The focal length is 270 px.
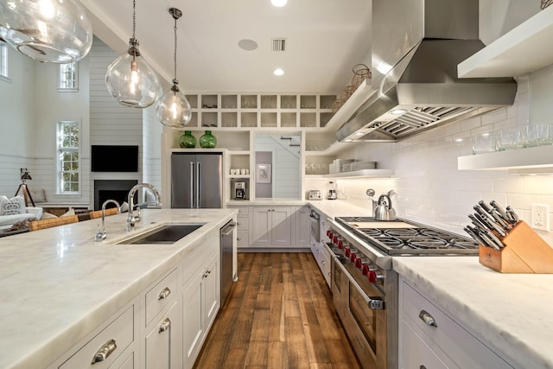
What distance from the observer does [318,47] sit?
327 cm

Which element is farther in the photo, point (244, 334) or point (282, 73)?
point (282, 73)

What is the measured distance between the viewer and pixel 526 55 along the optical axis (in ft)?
3.42

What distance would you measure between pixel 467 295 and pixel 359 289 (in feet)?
2.75

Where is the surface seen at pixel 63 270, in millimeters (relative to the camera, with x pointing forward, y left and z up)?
(975, 765, -310)

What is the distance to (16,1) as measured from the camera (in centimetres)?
115

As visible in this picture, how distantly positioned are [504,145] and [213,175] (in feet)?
13.3

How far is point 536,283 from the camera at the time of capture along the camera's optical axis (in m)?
0.89

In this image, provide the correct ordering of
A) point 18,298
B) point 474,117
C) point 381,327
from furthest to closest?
point 474,117 > point 381,327 > point 18,298

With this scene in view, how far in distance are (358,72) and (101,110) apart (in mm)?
7189

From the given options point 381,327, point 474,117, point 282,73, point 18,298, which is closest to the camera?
point 18,298

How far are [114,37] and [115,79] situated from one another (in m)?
1.54

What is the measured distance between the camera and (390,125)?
2215mm

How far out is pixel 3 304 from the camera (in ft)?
2.30

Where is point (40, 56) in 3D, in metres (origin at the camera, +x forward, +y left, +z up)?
(1.38, 1.20, 0.65)

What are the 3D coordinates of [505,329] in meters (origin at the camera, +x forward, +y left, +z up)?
(0.63, -0.53, -0.34)

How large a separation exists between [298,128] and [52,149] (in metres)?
7.56

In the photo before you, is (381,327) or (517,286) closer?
(517,286)

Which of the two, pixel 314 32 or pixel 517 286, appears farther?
pixel 314 32

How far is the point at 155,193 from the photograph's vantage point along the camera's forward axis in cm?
180

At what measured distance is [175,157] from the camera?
462 centimetres

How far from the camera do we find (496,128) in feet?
4.78

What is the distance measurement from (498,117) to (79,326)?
1944mm
